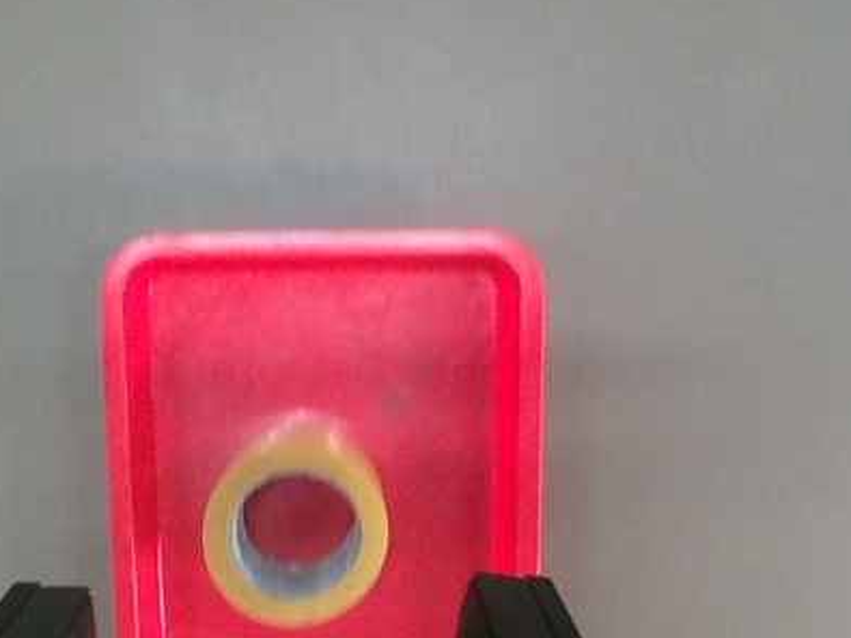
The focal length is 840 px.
Which of the red plastic tray seen at (403, 339) or the tape would a compact lightbox less easily hold for photographing?
a. the red plastic tray b. the tape
Answer: a
Which one would leave more free room on a small plate if set down on it, the tape or the red plastic tray seen at (403, 339)?
a. the tape b. the red plastic tray
Answer: a
